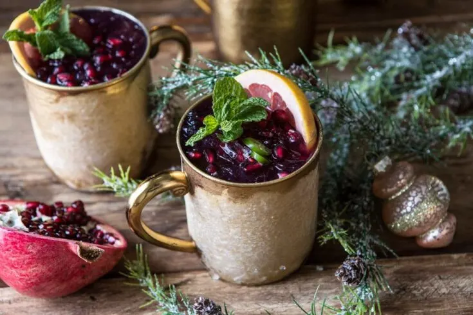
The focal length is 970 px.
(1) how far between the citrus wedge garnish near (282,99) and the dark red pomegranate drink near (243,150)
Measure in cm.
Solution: ~4.4 centimeters
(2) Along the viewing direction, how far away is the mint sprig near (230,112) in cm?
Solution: ~59.5 centimeters
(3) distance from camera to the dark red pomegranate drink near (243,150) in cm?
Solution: ~59.4 centimeters
